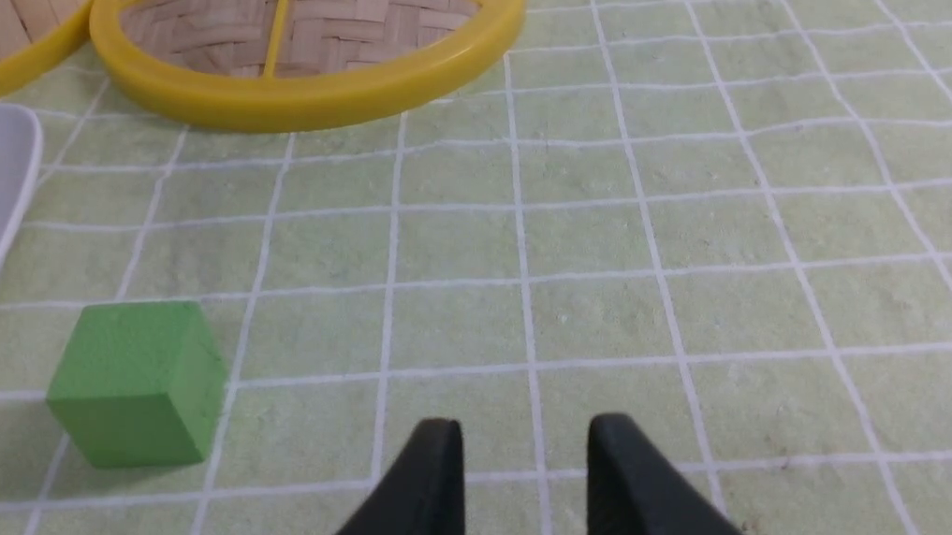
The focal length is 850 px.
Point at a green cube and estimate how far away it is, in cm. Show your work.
Location: (136, 391)
Opposite edges: (49, 387), (225, 382)
Apparent size = sqrt((225 - 49)**2 + (387 - 382)**2) = 176 px
Physical size ~ 5.1 cm
Depth = focal length * physical size / apparent size = 850 * 5.1 / 176 = 24.6 cm
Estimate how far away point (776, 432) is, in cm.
25.4
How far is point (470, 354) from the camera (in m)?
0.281
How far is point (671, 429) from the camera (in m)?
0.256
